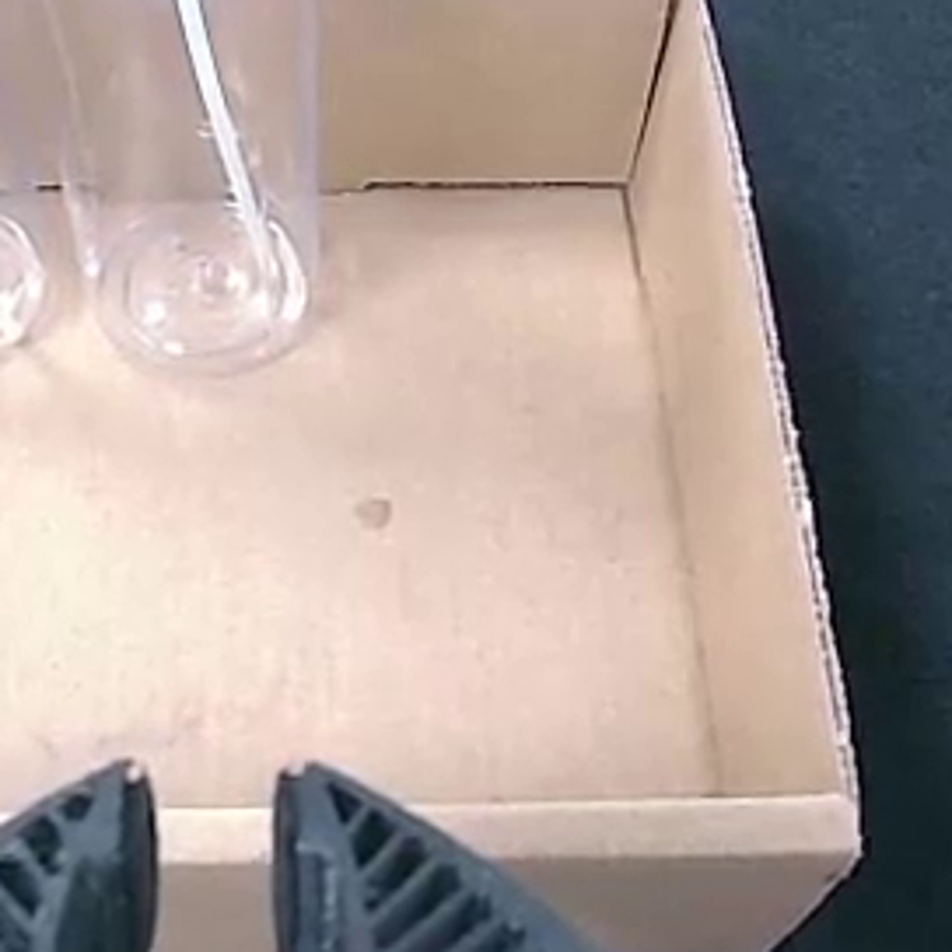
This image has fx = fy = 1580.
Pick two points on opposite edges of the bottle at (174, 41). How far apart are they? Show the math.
Real size ≈ 3.9 cm
Endpoints: (55, 47), (318, 34)
Size in pixels = √((318 − 55)² + (47 − 34)²) = 263 px
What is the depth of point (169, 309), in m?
0.279
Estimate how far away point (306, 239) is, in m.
0.276
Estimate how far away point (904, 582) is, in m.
0.266
